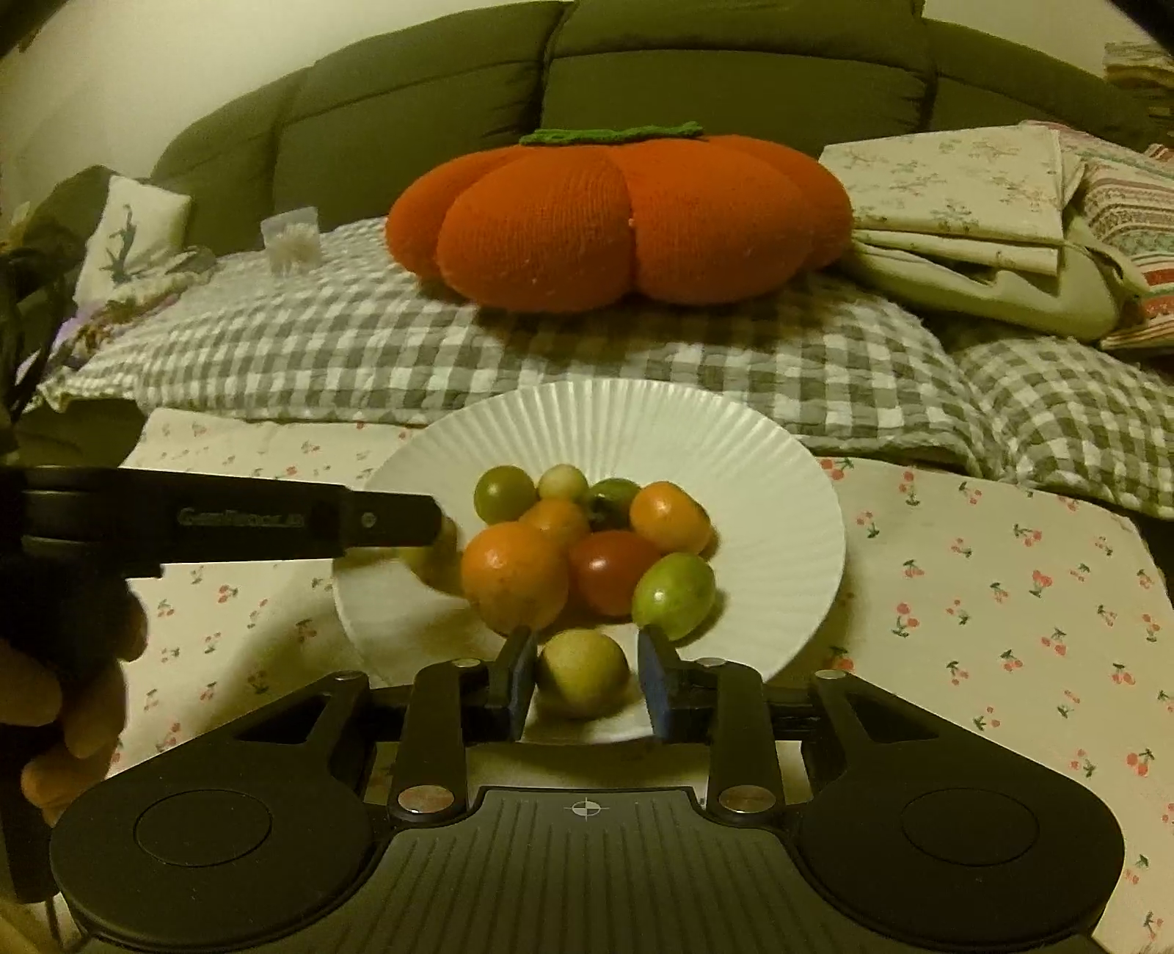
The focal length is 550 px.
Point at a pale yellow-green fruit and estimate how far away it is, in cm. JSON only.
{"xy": [580, 672], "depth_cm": 13.1}
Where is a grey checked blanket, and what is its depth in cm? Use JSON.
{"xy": [366, 352], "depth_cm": 36.2}
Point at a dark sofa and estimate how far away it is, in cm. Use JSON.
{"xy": [660, 74], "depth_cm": 61.3}
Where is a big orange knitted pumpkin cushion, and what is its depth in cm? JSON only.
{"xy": [616, 219], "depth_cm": 28.2}
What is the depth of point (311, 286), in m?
0.440
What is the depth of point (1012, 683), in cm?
17.3
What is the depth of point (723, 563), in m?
0.225
